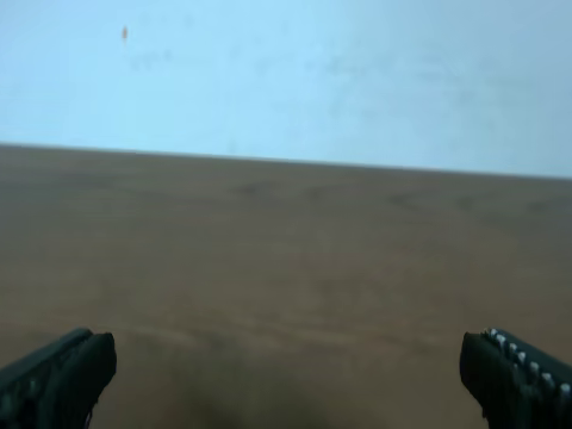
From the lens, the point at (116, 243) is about 0.400 meters away.
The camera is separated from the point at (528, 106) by 0.553 meters.
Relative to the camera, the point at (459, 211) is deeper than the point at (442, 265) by 0.100 meters.
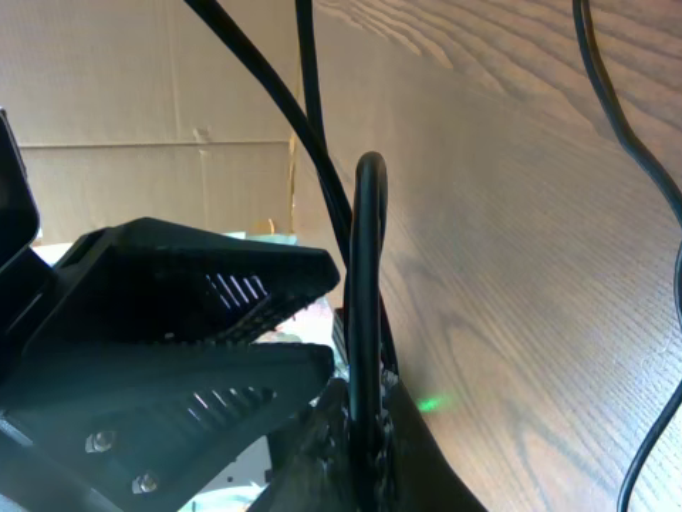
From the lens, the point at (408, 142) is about 0.473 meters away.
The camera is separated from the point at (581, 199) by 0.271 meters.
